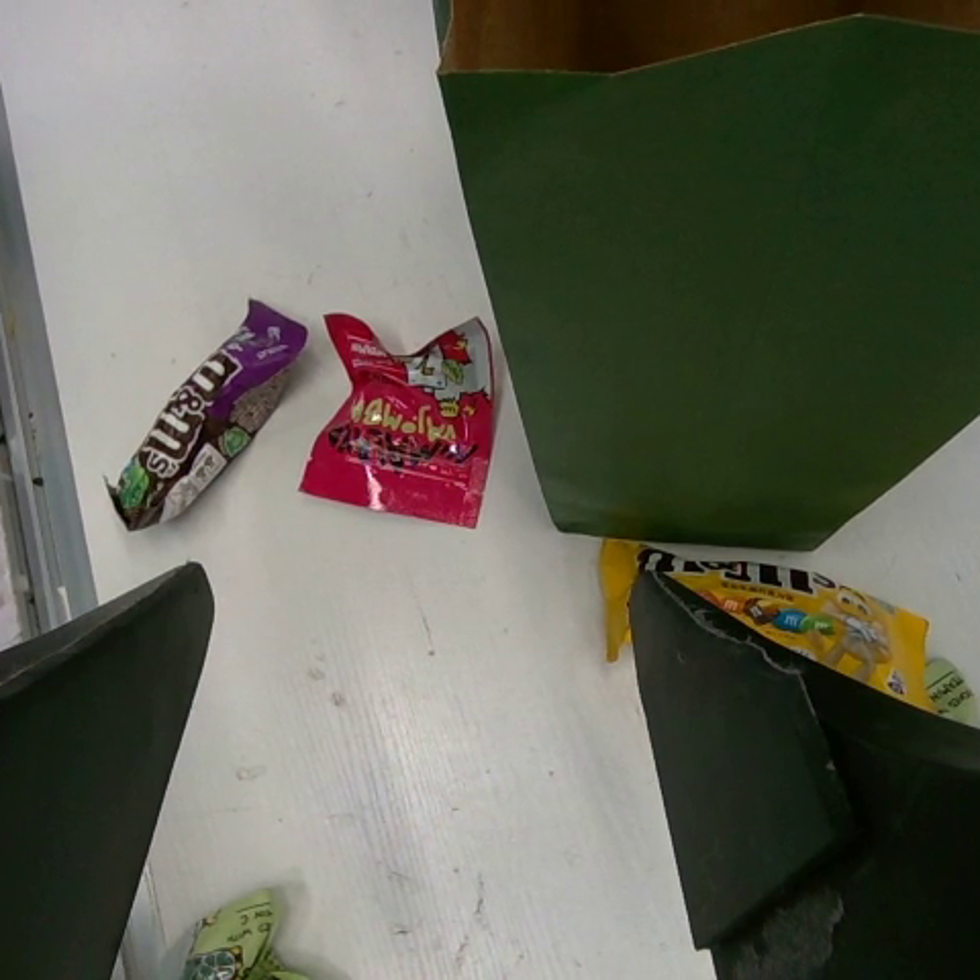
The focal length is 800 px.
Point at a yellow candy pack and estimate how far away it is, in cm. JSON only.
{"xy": [856, 633], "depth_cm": 28.8}
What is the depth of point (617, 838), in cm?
32.5
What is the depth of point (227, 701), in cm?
37.4
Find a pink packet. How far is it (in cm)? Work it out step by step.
Position in the image: (403, 448)
Endpoints: (344, 404), (493, 426)
Apparent size = sqrt((493 - 344)^2 + (426 - 404)^2) = 151 px
Real size: about 7.3 cm
Distance from the camera = focal length * real size / apparent size = 800 * 7.3 / 151 = 38.7 cm
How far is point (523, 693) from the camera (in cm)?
34.8
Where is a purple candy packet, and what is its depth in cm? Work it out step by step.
Position in the image: (227, 399)
Endpoints: (123, 522), (293, 320)
Apparent size = sqrt((293 - 123)^2 + (522 - 320)^2) = 264 px
Real size: about 12.5 cm
Distance from the camera = focal length * real size / apparent size = 800 * 12.5 / 264 = 37.9 cm
